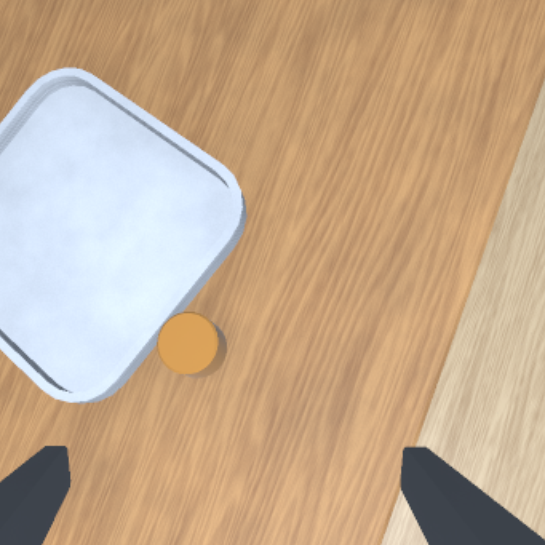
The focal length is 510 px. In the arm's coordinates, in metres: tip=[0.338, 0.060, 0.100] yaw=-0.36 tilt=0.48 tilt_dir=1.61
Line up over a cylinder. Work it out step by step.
Cylinder: at (192, 346)
Spot straight below the gripper: (273, 450)
Error right in the image ≈ -0.035 m
Error up in the image ≈ 0.050 m
Image right, in the arm's axes = (cos(yaw), sin(yaw)) = (cos(-0.36), sin(-0.36)) = (0.936, -0.352)
Image up, in the arm's axes = (-sin(yaw), cos(yaw)) = (0.352, 0.936)
Move = error right × image right + error up × image up = -0.035 × (0.936, -0.352) + 0.050 × (0.352, 0.936) = (-0.015, 0.059) m
Goal = tip + move = (0.338, 0.060) + (-0.015, 0.059) = (0.323, 0.119) m
Distance to move = √((-0.015)² + 0.059²) = 0.061 m
Lined up before the move (within 0.02 m)? 0.061 ≥ 0.02, so no
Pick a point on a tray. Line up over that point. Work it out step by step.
Tray: at (80, 234)
Spot straight below the gripper: (273, 450)
Error right in the image ≈ -0.108 m
Error up in the image ≈ 0.119 m
Image right, in the arm's axes = (cos(yaw), sin(yaw)) = (cos(-0.36), sin(-0.36)) = (0.936, -0.352)
Image up, in the arm's axes = (-sin(yaw), cos(yaw)) = (0.352, 0.936)
Move = error right × image right + error up × image up = -0.108 × (0.936, -0.352) + 0.119 × (0.352, 0.936) = (-0.059, 0.149) m
Goal = tip + move = (0.338, 0.060) + (-0.059, 0.149) = (0.279, 0.209) m
Distance to move = √((-0.059)² + 0.149²) = 0.160 m
Lined up before the move (within 0.02 m)? 0.160 ≥ 0.02, so no
